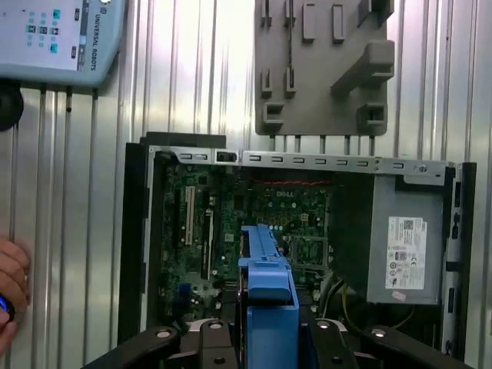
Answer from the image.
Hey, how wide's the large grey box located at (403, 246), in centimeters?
14.8 centimeters.

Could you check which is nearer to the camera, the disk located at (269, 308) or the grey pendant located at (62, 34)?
The disk.

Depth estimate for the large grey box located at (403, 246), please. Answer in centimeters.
32.7 centimeters.

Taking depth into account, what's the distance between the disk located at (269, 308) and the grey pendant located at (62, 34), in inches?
19.7 inches.

